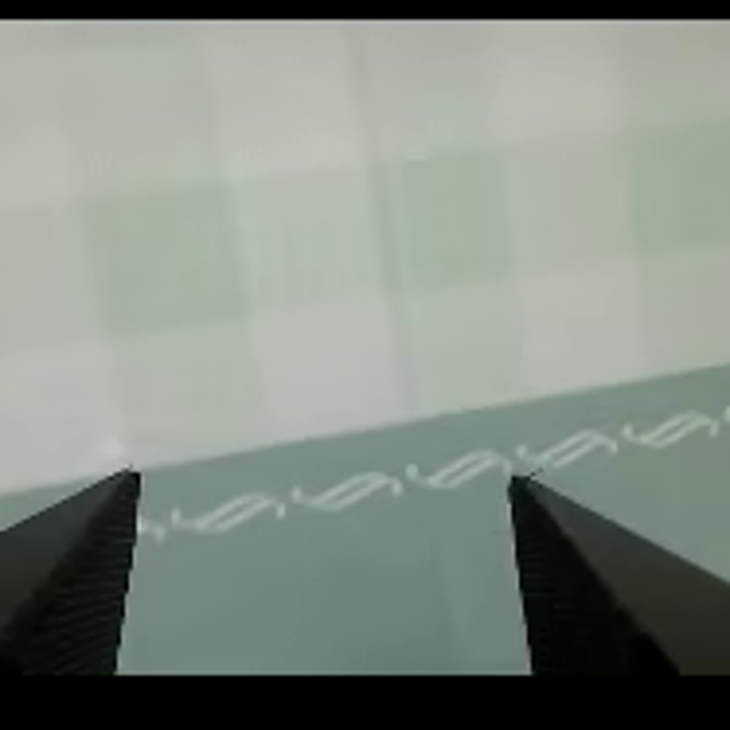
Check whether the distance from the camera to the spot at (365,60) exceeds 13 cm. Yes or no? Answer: yes
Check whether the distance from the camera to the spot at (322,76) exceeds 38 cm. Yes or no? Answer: no
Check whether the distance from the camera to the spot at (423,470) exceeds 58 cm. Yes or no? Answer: no
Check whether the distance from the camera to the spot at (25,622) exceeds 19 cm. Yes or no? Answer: no
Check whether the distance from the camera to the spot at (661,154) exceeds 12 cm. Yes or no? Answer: yes
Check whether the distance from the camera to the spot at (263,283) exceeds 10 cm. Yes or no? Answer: yes
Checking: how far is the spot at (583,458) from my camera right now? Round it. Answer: 29 cm
